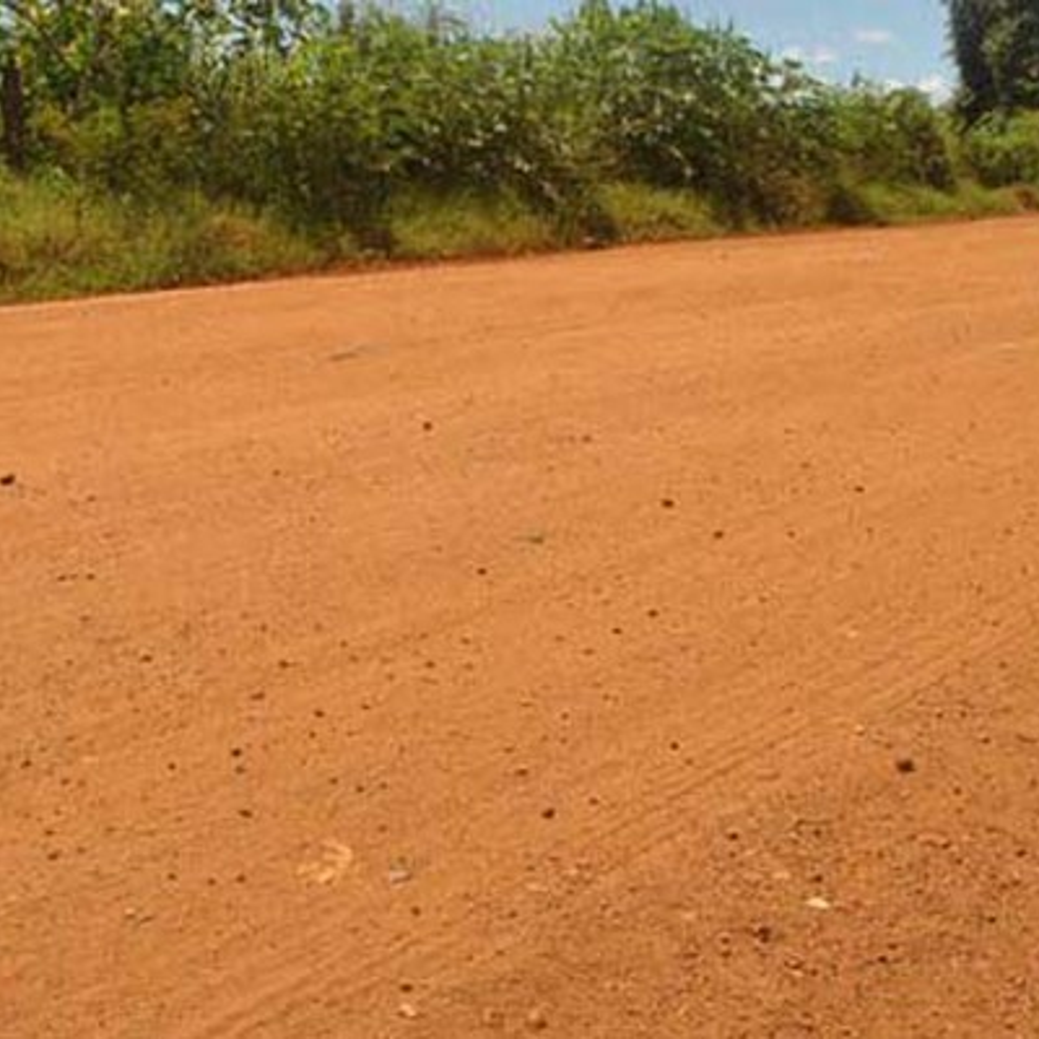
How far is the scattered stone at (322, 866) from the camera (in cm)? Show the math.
Edge pixels: (299, 864), (354, 864)
Real size: about 10.3 cm
Size in the image = 354 - 299 = 55 px
Focal length: about 1670 px
Distance = focal length * real size / size in the image = 1670 * 10.3 / 55 = 312.7 cm
